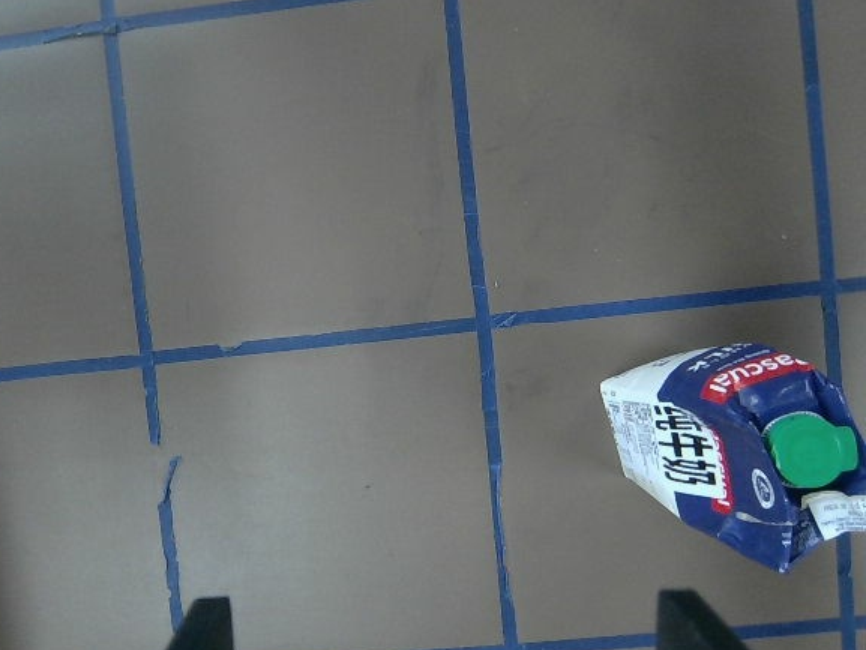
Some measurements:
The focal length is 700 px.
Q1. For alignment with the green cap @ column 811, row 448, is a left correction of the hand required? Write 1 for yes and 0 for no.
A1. 0

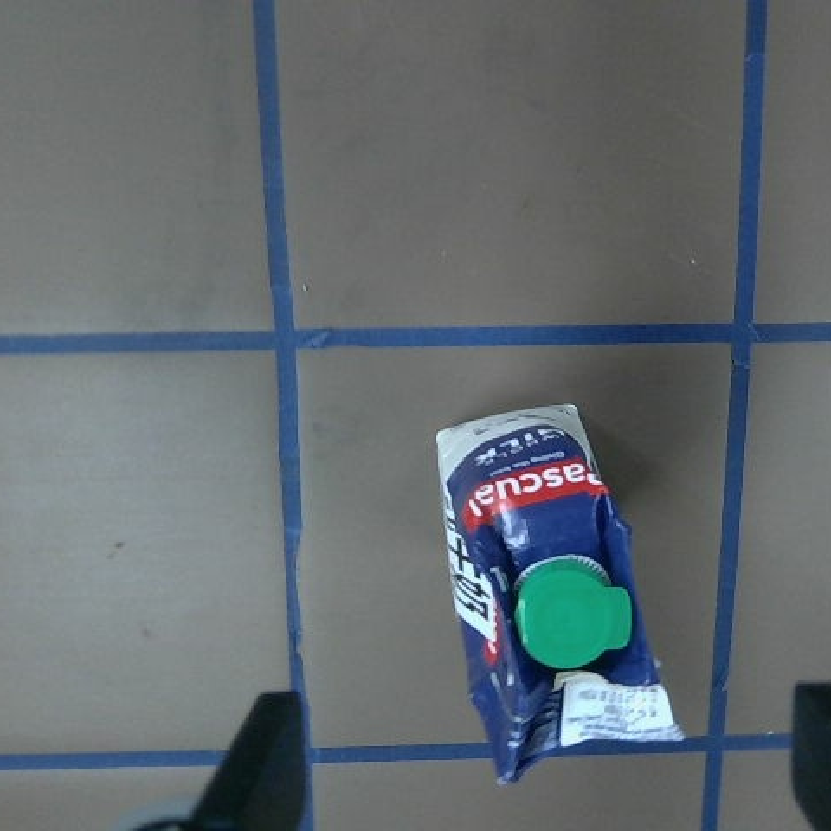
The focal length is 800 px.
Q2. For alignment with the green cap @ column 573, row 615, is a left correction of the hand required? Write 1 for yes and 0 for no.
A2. 0

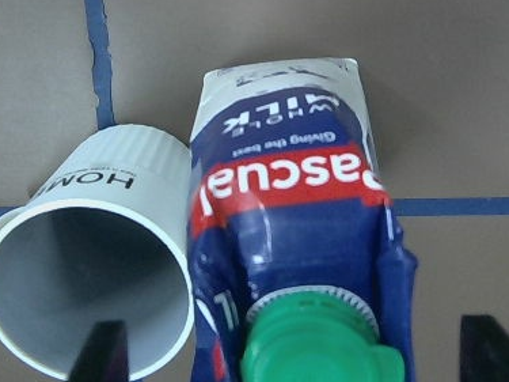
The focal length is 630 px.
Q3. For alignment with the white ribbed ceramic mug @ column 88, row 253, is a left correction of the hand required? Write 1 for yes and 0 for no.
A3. 1

